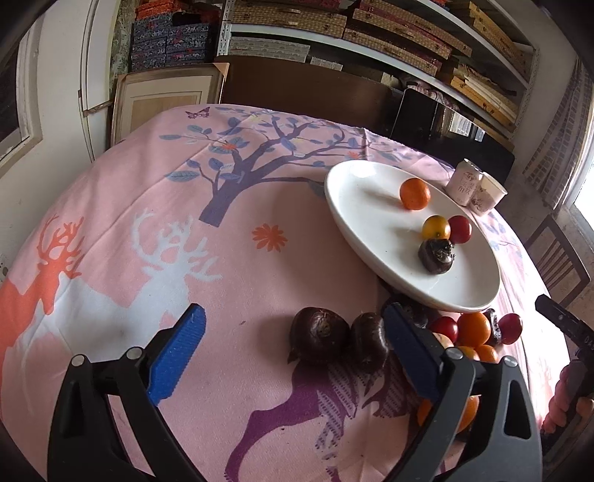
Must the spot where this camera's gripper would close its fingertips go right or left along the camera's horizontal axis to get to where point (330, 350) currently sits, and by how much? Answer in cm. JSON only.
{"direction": "right", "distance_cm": 2.3}

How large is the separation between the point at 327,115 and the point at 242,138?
2.708ft

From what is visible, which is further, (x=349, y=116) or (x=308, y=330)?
(x=349, y=116)

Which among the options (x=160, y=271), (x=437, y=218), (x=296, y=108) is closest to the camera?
(x=160, y=271)

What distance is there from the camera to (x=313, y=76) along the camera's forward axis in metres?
0.872

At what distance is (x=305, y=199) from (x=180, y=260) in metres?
0.154

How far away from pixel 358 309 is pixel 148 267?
176 millimetres

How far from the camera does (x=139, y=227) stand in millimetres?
179

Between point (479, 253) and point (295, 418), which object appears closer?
point (295, 418)

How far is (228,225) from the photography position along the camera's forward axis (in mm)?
212

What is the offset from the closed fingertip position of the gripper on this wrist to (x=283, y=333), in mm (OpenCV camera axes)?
(-7, 28, 21)

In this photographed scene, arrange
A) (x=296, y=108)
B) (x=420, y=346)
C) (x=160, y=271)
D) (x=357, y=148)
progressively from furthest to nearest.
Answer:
(x=296, y=108) > (x=357, y=148) > (x=160, y=271) > (x=420, y=346)

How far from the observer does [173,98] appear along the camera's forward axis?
2.758 feet

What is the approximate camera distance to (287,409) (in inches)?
4.55

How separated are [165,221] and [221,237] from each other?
61 millimetres

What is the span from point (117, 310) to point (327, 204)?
0.237 m

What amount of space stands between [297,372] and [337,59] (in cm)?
131.3

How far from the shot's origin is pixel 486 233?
0.329 m

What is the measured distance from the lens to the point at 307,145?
15.52 inches

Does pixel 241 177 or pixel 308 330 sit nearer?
pixel 308 330

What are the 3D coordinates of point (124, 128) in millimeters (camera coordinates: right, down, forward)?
(-928, -635, 868)

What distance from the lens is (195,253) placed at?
0.597 feet

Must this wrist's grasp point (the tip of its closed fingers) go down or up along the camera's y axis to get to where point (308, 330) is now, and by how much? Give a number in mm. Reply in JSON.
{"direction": "down", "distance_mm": 20}

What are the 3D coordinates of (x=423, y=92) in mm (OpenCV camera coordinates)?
(710, -839, 900)

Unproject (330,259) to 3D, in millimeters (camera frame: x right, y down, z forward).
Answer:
(34, 14, 207)

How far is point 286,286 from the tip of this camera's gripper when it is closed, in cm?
4.9

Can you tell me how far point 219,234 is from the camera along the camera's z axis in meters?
0.202
